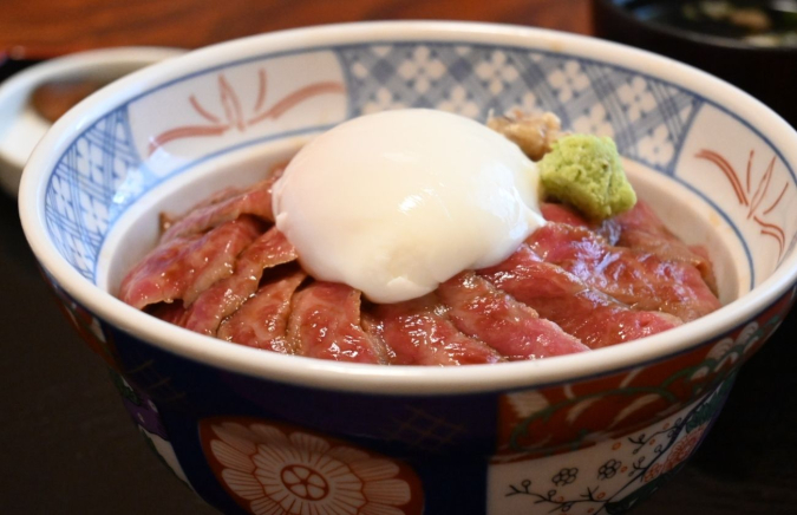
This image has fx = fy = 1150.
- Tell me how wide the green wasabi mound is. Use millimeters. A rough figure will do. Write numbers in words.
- Twenty-one millimetres
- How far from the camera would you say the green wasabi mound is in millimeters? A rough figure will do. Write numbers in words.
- Two hundred thirty-nine millimetres
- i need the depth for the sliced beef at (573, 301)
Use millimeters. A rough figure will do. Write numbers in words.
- Two hundred twenty-five millimetres
